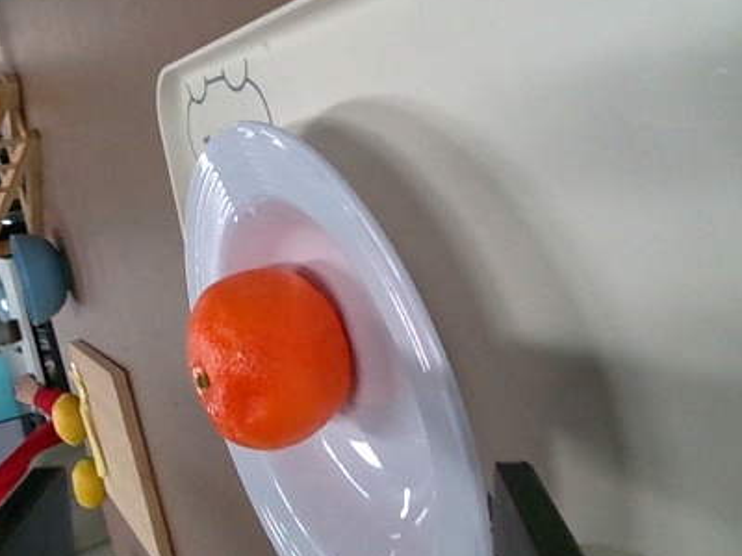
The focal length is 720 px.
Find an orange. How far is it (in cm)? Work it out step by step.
Position in the image: (266, 338)
Edge pixels: (240, 272), (297, 441)
Span in the image = sqrt((297 - 240)^2 + (441 - 272)^2) = 178 px
Physical span: about 7.3 cm
Depth = focal length * physical span / span in the image = 720 * 7.3 / 178 = 29.5 cm
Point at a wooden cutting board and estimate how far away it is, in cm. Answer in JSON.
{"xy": [130, 486], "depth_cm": 86.5}
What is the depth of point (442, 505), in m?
0.23
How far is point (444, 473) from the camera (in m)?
0.22
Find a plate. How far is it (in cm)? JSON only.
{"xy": [370, 506], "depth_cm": 32.4}
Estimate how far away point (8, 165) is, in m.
0.99
